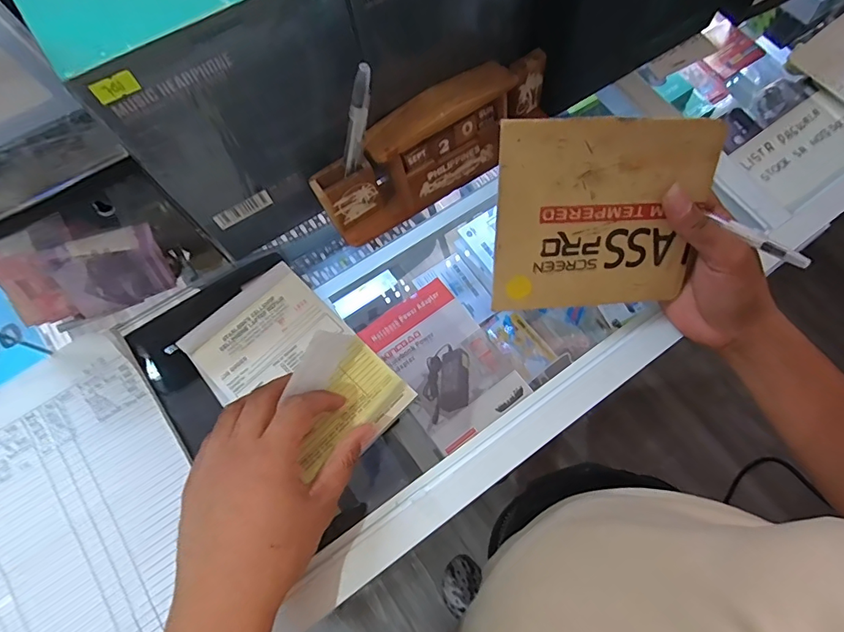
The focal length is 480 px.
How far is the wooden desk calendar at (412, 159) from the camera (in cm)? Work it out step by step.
Endpoints: (322, 206), (545, 71)
True span ≈ 22.9 cm
Apparent span = √((545 − 322)² + (206 − 71)²) = 261 px
Distance from the camera = focal length × true span / apparent span = 480 × 22.9 / 261 = 42.1 cm
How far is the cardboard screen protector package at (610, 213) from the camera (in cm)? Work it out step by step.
Endpoints: (497, 193), (710, 193)
True span ≈ 15.1 cm
Apparent span = 710 − 497 = 213 px
Distance from the camera = focal length × true span / apparent span = 480 × 15.1 / 213 = 34.0 cm
